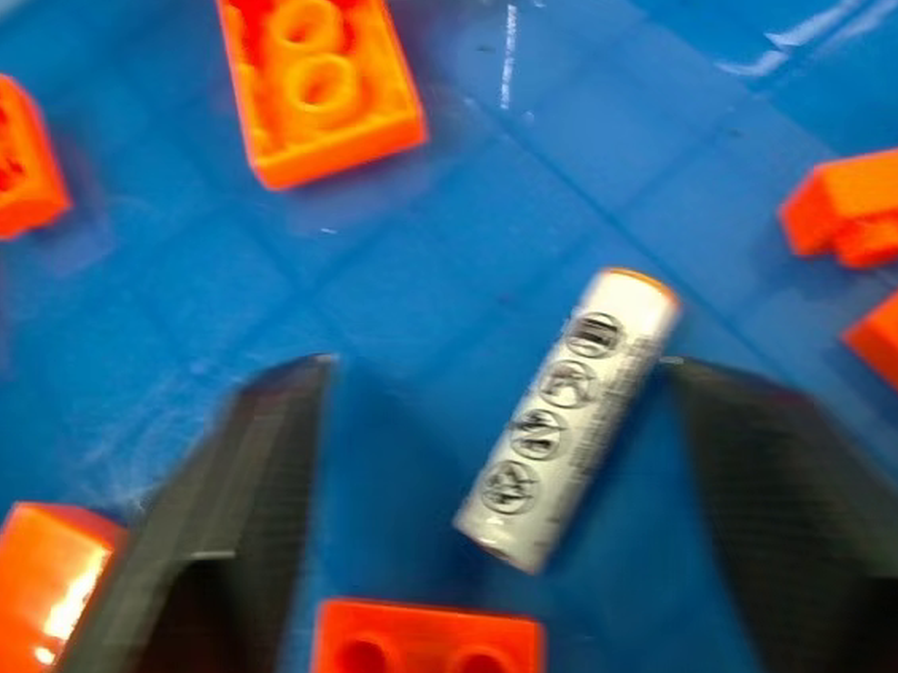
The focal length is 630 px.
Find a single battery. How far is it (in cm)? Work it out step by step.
Pixel: (569, 422)
Edge pixels: (493, 553), (648, 277)
Span in the image = √((648 - 493)² + (553 - 277)²) = 317 px
Real span ≈ 5.0 cm
Depth = focal length · real span / span in the image = 630 · 5.0 / 317 = 9.9 cm
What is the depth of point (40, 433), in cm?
11.9
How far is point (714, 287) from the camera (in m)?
0.111
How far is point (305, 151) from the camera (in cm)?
11.9
